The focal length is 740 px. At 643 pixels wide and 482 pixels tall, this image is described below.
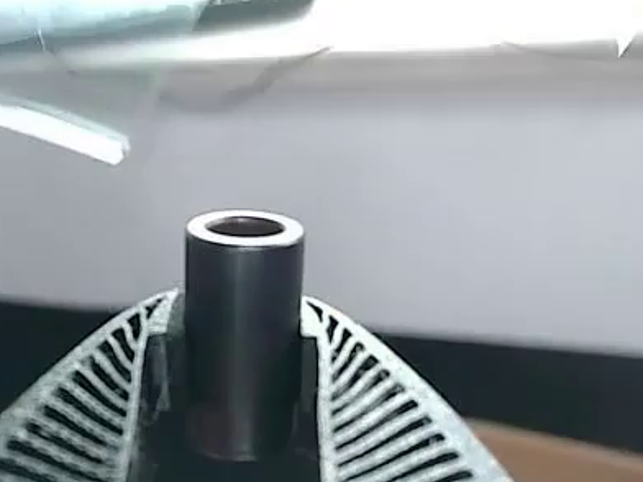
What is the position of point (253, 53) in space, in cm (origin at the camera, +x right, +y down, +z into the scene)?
(-5.0, -13.9, 54.0)

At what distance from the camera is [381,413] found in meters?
0.10

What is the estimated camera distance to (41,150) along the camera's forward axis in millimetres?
675

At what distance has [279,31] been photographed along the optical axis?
0.57 m

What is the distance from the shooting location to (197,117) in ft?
1.98

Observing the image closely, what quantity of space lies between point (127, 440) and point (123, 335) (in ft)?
0.09

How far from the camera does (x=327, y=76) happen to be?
1.784 feet

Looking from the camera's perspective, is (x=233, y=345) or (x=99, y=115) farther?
(x=99, y=115)

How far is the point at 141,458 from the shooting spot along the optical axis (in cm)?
9.6

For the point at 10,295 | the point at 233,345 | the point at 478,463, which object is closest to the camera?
the point at 478,463

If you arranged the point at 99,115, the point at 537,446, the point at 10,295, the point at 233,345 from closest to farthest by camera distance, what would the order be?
1. the point at 233,345
2. the point at 537,446
3. the point at 99,115
4. the point at 10,295

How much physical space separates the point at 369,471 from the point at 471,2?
50.2 centimetres

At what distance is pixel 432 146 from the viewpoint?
56.2 centimetres

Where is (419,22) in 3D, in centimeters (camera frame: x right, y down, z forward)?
(6.9, -15.5, 52.7)

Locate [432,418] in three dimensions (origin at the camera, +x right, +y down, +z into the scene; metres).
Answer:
(0.015, 0.024, 0.103)

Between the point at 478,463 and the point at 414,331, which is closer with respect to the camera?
the point at 478,463

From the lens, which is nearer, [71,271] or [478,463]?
[478,463]

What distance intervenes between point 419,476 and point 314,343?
0.113ft

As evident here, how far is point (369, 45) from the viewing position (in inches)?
19.87

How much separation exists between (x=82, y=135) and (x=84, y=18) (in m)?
0.13

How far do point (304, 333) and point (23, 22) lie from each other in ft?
1.98

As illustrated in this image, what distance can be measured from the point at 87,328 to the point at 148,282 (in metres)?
0.08

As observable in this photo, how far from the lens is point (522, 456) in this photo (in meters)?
0.50
